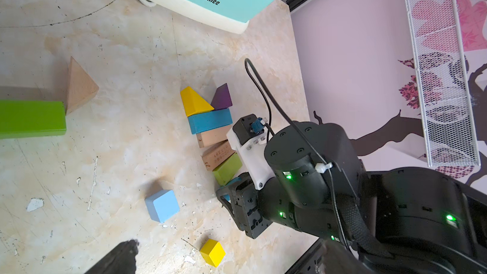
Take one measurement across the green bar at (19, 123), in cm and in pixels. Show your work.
True size ≈ 3.2 cm
Edges: (19, 100), (19, 137)
Apparent size = 137 − 100 = 37 px
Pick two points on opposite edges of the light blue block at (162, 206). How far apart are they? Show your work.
True size ≈ 3.5 cm
Edges: (156, 193), (168, 218)
Apparent size = √((168 − 156)² + (218 − 193)²) = 28 px
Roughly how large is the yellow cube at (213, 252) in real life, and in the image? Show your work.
True size ≈ 3.6 cm
Edges: (203, 245), (222, 259)
Apparent size = √((222 − 203)² + (259 − 245)²) = 24 px
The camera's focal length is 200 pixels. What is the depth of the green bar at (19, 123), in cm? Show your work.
Distance = focal length × true size ÷ apparent size = 200 × 3.2 ÷ 37 = 17.3 cm
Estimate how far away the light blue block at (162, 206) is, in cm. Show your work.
Distance = focal length × true size ÷ apparent size = 200 × 3.5 ÷ 28 = 25.0 cm
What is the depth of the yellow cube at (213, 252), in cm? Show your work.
Distance = focal length × true size ÷ apparent size = 200 × 3.6 ÷ 24 = 30.0 cm
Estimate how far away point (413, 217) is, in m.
0.156
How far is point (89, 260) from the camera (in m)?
0.224
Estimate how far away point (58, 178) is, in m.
0.216
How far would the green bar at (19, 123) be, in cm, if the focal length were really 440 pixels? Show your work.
Distance = focal length × true size ÷ apparent size = 440 × 3.2 ÷ 37 = 38.1 cm
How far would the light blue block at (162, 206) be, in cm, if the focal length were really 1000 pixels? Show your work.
Distance = focal length × true size ÷ apparent size = 1000 × 3.5 ÷ 28 = 125.0 cm
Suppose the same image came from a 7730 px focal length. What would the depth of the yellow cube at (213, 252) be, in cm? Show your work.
Distance = focal length × true size ÷ apparent size = 7730 × 3.6 ÷ 24 = 1159.5 cm
